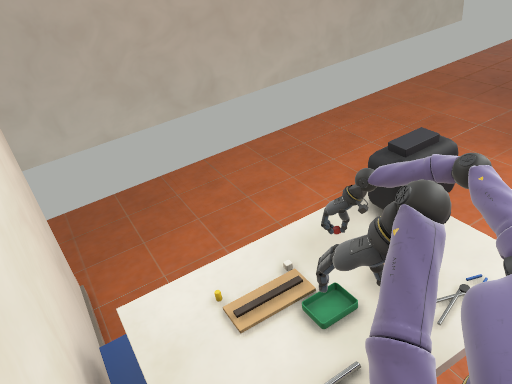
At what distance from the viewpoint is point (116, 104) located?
4320 millimetres

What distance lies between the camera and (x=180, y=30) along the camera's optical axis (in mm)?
4342

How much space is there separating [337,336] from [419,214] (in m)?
0.684

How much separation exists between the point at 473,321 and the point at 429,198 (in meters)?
0.327

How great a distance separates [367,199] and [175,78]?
3363mm

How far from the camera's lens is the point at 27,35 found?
12.165ft

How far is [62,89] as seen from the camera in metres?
4.017

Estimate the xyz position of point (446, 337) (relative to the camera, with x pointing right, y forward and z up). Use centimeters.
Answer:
(48.1, 109.6, -36.7)

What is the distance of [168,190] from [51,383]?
2642mm

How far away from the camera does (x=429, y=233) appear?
0.542 meters

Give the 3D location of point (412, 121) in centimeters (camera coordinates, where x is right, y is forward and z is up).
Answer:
(137.8, 382.4, 62.1)

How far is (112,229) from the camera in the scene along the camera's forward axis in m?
3.084

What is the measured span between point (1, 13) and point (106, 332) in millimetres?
2853

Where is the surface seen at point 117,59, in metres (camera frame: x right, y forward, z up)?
(-1.324, 4.153, 1.267)

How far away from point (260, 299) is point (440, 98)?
3.580 m

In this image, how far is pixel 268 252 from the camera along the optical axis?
57.80 inches

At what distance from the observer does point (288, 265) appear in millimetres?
1368

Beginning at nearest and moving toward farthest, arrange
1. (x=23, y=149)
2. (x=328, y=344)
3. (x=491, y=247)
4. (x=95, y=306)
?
(x=328, y=344), (x=491, y=247), (x=95, y=306), (x=23, y=149)

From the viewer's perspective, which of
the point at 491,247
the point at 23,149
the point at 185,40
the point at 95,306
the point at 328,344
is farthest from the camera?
the point at 185,40

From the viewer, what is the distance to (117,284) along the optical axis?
2.586m

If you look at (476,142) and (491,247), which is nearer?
(491,247)

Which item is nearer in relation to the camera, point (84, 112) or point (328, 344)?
point (328, 344)
